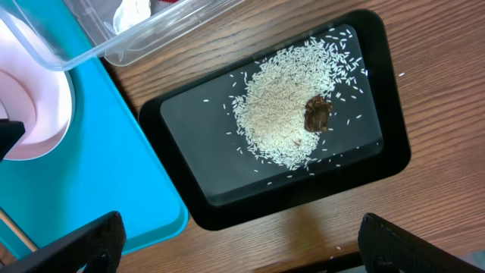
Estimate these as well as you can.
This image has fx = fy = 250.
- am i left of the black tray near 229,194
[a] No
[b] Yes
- a
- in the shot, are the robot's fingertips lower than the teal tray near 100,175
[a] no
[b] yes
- b
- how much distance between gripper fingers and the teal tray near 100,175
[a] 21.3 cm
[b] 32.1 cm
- b
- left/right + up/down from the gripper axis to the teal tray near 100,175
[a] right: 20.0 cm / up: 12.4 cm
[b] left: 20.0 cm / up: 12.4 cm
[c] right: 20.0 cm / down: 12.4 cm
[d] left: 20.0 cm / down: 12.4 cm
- d
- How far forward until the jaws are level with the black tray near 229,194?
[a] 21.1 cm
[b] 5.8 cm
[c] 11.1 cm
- a
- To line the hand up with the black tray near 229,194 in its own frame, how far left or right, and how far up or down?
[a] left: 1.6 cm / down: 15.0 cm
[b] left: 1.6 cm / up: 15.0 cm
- a
